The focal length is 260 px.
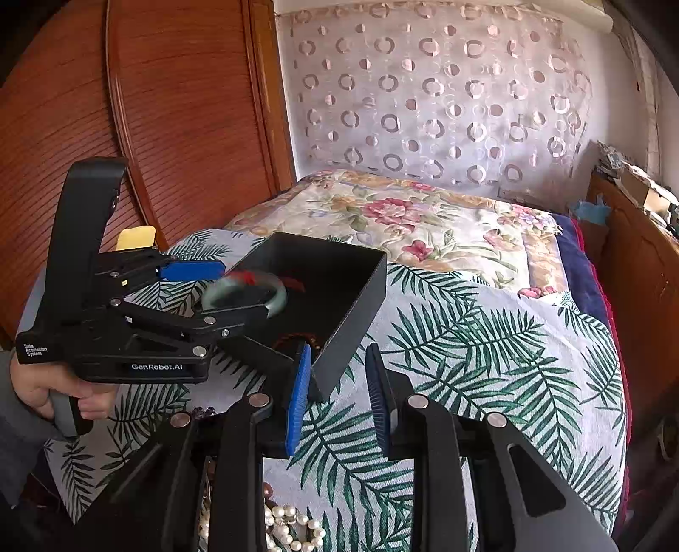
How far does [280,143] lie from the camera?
1964 millimetres

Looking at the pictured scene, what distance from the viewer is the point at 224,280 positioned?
21.5 cm

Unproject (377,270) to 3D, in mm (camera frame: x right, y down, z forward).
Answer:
(31, -4, 209)

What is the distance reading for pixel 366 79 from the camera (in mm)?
1532

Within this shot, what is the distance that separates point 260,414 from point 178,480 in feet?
0.113

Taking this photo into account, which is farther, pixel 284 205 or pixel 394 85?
pixel 394 85

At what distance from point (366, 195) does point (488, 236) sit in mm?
593

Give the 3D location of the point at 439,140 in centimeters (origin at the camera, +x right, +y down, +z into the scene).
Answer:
(72.5, -98.8, 161.5)

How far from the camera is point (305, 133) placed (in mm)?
2015

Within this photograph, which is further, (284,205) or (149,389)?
(284,205)

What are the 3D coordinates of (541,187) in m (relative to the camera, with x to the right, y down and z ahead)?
(1.472, -0.663, 1.403)

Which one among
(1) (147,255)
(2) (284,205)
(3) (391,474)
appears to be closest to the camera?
(3) (391,474)

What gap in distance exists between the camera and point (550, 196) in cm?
140.2

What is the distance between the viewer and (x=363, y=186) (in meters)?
1.260

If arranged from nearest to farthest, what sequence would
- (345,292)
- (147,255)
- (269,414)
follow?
(269,414)
(147,255)
(345,292)

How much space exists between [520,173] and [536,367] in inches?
74.10

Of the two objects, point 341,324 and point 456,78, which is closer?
point 341,324

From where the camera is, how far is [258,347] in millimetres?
163

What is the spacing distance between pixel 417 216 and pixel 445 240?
0.198 metres

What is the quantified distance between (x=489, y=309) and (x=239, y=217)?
3.272 ft

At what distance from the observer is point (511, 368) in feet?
0.587

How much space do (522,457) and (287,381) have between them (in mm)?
84

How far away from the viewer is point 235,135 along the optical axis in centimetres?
100.3
